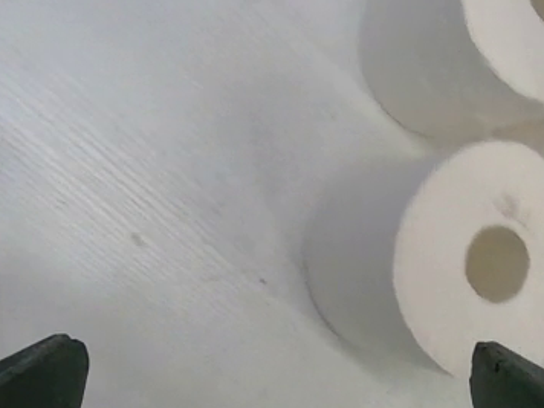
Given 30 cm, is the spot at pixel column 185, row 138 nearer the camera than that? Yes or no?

no

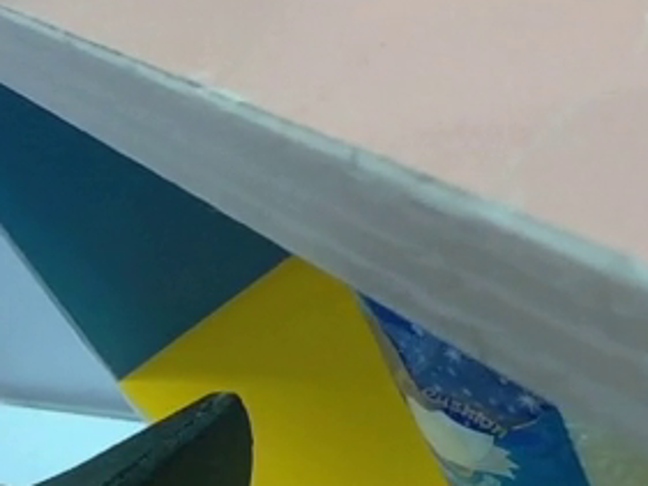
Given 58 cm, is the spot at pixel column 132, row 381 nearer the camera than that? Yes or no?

yes

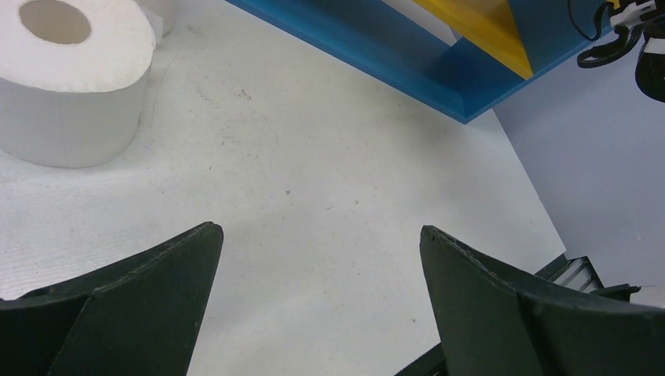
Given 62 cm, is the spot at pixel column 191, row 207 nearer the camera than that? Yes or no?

yes

